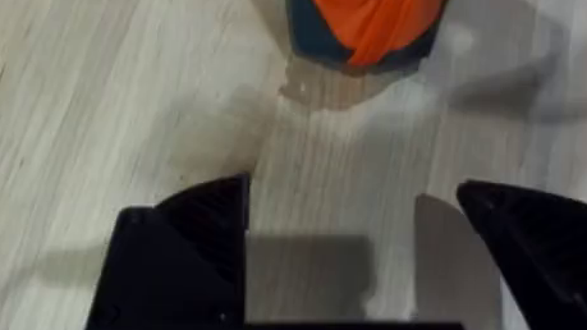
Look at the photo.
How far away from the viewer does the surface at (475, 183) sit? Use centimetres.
20.2

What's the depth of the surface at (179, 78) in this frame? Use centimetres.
25.2

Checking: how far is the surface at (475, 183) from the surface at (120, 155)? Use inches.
6.7

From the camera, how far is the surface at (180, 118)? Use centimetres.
24.6

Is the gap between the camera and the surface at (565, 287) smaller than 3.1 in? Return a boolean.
False

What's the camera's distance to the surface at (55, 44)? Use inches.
9.7

